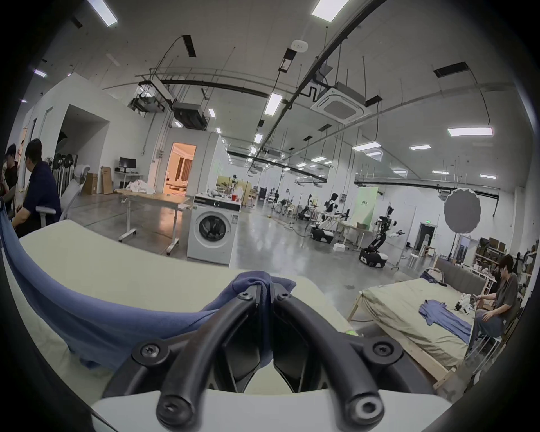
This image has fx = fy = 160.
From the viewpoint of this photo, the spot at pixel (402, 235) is 3.32m away.
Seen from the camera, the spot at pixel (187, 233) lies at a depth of 2.75m.
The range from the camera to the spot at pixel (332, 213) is 4.59m.
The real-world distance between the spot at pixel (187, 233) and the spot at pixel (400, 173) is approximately 10.50m.
